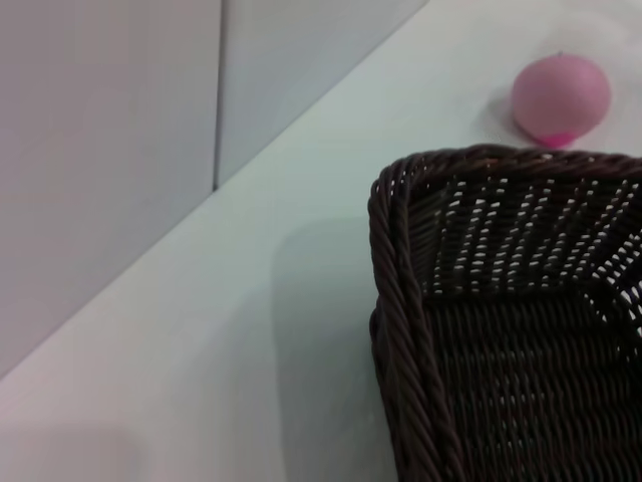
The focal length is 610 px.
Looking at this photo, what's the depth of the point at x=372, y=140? Approx. 422 mm
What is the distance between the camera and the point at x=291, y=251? Approx. 357 mm
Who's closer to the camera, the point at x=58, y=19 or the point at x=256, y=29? The point at x=58, y=19
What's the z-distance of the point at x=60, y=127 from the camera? Approx. 227 mm
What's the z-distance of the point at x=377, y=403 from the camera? Approx. 311 mm
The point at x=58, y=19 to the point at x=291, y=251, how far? Approx. 188 mm
